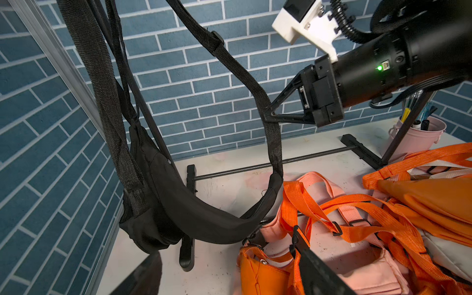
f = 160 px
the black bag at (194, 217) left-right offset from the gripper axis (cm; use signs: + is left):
+5
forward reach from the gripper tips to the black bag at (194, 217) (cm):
11
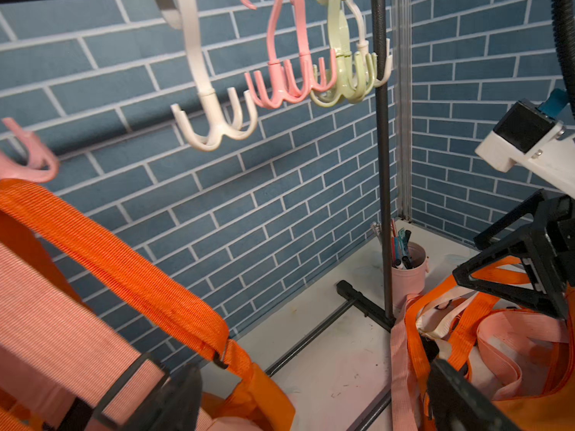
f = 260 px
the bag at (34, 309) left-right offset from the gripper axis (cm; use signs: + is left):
+19
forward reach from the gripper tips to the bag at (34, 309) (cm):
7
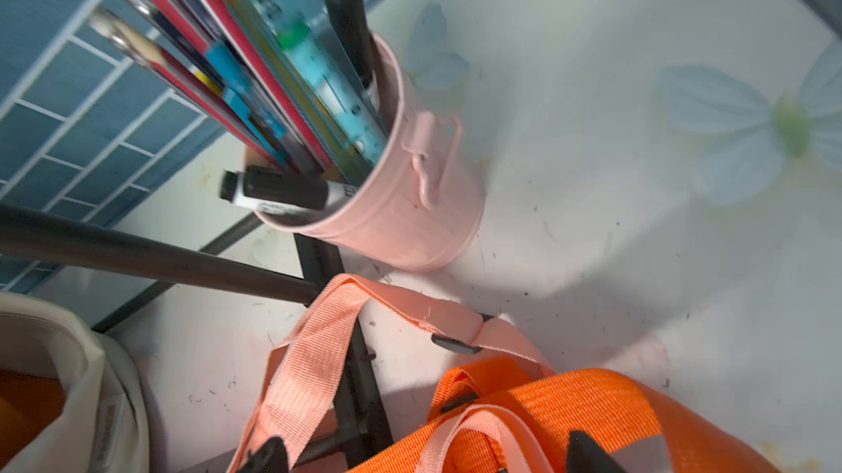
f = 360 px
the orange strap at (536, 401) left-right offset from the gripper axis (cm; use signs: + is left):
-5
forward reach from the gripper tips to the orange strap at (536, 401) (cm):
5
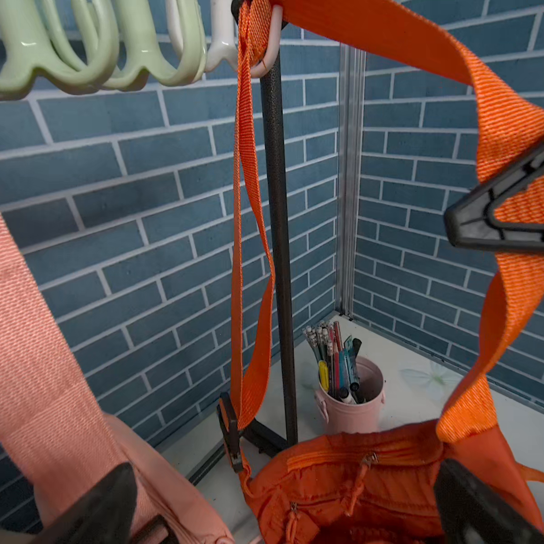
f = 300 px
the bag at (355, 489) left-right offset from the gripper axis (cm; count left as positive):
-6
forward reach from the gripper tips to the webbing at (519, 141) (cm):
6
